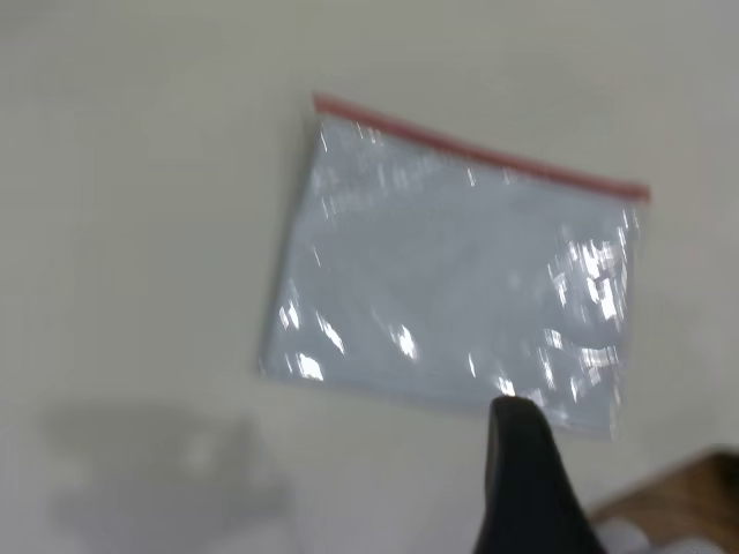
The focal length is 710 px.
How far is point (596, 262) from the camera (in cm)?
63.7
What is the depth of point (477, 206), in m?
0.625
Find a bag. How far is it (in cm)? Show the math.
Position in the image: (452, 278)
Opposite edges: (283, 234), (630, 295)
Size in pixels = sqrt((630 - 283)^2 + (295 - 234)^2) = 352 px
Physical size: about 31.8 cm
Distance = focal length * physical size / size in pixels = 710 * 31.8 / 352 = 64.1 cm
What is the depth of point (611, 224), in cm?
64.8
